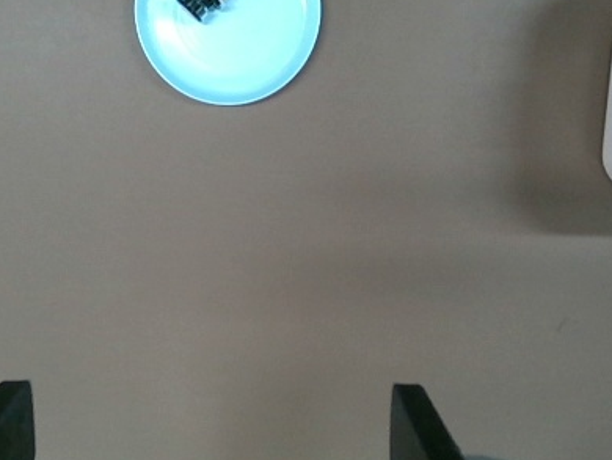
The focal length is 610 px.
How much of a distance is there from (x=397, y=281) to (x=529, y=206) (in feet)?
0.536

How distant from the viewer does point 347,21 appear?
0.617 m

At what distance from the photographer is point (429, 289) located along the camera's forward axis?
69.1 cm

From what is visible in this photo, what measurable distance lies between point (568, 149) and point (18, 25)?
0.593 m

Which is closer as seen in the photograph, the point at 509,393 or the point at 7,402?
the point at 7,402

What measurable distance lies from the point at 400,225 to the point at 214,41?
0.278 metres

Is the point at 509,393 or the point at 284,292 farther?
the point at 509,393

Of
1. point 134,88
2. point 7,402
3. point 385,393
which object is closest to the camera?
point 7,402

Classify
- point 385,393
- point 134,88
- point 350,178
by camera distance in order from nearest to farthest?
point 134,88 < point 350,178 < point 385,393

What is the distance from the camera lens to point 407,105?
64.3 centimetres

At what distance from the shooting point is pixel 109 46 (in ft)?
1.966

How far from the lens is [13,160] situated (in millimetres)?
615

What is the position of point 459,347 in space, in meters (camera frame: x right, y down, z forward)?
(0.169, 0.131, 0.710)

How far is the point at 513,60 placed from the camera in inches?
25.32

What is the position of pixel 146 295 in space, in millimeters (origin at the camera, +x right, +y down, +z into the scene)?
(-176, 72, 662)

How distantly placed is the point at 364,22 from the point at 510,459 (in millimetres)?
525

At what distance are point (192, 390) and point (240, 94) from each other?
13.16 inches

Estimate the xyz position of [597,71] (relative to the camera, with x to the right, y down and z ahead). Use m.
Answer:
(0.304, -0.167, 0.654)

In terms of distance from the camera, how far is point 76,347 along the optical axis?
668 mm

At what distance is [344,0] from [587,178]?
324mm

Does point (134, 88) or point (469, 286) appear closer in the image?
point (134, 88)

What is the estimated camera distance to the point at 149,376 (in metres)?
0.683

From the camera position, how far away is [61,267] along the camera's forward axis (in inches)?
25.43
